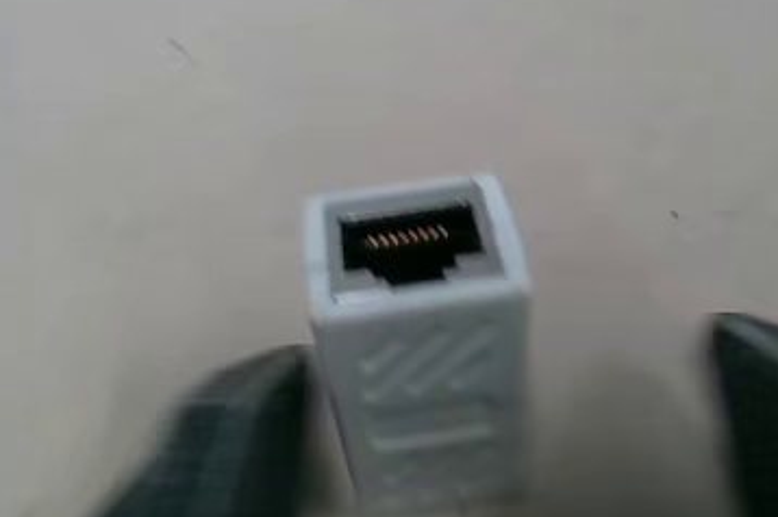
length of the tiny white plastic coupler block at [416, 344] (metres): 0.04
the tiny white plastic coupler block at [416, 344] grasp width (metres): 0.02
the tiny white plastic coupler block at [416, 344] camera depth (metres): 0.09
